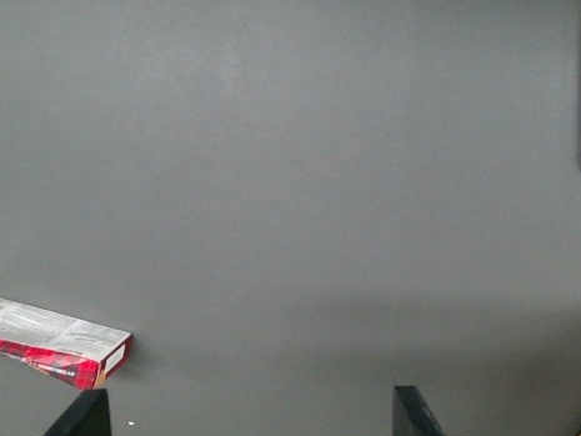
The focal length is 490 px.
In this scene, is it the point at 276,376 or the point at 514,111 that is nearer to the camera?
the point at 514,111

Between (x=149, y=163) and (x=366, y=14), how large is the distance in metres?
0.31

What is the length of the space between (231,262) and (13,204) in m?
0.29

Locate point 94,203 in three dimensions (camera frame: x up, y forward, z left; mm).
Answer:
(19, 610, 249)

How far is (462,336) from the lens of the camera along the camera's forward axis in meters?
0.61

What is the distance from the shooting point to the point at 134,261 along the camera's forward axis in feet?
2.03

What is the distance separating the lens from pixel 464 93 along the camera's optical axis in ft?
1.89

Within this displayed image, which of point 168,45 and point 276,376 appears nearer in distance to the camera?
point 168,45

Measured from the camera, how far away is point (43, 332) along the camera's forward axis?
0.57 meters

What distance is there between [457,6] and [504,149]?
6.81 inches

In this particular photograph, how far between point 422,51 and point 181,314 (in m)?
0.44

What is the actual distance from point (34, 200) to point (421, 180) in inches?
19.18

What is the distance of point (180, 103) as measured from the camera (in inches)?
23.25

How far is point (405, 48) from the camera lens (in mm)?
573

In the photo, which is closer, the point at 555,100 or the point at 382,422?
the point at 555,100

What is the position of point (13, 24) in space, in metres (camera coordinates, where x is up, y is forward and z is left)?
(0.234, 0.587, 0.336)

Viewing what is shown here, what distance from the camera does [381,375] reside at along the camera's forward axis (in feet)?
2.04

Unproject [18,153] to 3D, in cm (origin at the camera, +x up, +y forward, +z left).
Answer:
(8.2, 60.6, 34.4)

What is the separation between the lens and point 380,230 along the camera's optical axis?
23.61 inches

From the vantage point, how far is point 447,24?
568 millimetres

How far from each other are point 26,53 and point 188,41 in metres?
0.20
